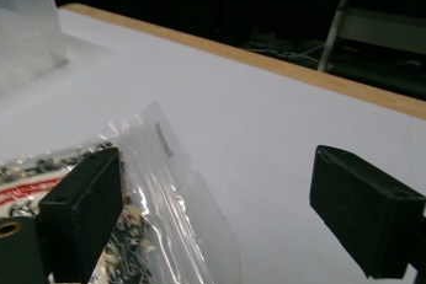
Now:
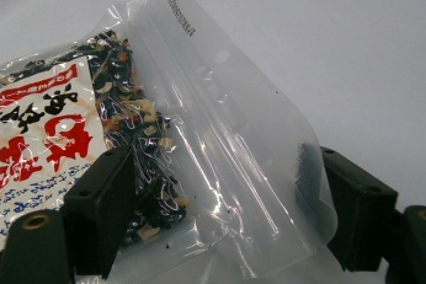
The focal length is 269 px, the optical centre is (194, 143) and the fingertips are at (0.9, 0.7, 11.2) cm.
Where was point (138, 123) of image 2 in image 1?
[126, 225]
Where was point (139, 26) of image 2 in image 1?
[131, 142]
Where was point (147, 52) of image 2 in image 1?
[135, 165]
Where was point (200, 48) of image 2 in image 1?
[175, 169]
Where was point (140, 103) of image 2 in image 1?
[129, 208]
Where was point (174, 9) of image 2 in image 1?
[158, 132]
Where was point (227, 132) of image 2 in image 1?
[189, 239]
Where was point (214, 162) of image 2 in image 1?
[178, 260]
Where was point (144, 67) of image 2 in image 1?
[133, 177]
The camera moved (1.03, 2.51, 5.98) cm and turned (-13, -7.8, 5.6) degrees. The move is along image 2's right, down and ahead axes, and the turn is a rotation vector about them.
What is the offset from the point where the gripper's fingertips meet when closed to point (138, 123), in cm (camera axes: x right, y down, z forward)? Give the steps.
Match in image 1: (126, 225)
Lens distortion: small
Without the rotation = (126, 225) rotated by (13, 7.8, -5.6) degrees = (171, 165)
Shift in y = 165 - 123 = 42 px
Pixels from centre = 165 - 143 = 22 px
Depth = (focal length · move down - pixels from centre · move ahead) / shift = (269 · 2.51 - 22 · 5.98) / 42 = (675.19 - 131.56) / 42 = 543.63 / 42 = 12.9 cm
Right of the camera = (x - centre x) · depth / focal length = (138 - 194) · 12.9 / 269 = -2.7 cm
Down from the camera = (y - centre y) · depth / focal length = (123 - 143) · 12.9 / 269 = -1.0 cm
Offset = (right, down, depth) - fingertips = (-2.7, -1.0, 12.9) - (0.9, 0.7, 11.2) = (-3.6, -1.7, 1.7) cm
Between the fingers? no
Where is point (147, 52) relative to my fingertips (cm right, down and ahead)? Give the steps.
Match in image 1: (135, 165)
Lens distortion: small
Without the rotation = (135, 165) rotated by (13, 7.8, -5.6) degrees = (172, 108)
Shift in y = 108 - 52 = 56 px
Pixels from centre = 108 - 143 = -35 px
Depth = (focal length · move down - pixels from centre · move ahead) / shift = (269 · 2.51 - (-35) · 5.98) / 56 = (675.19 - (-209.3)) / 56 = 884.49 / 56 = 15.8 cm
Right of the camera = (x - centre x) · depth / focal length = (147 - 194) · 15.8 / 269 = -2.8 cm
Down from the camera = (y - centre y) · depth / focal length = (52 - 143) · 15.8 / 269 = -5.3 cm
Offset = (right, down, depth) - fingertips = (-2.8, -5.3, 15.8) - (0.9, 0.7, 11.2) = (-3.7, -6.0, 4.6) cm
Between the fingers? no
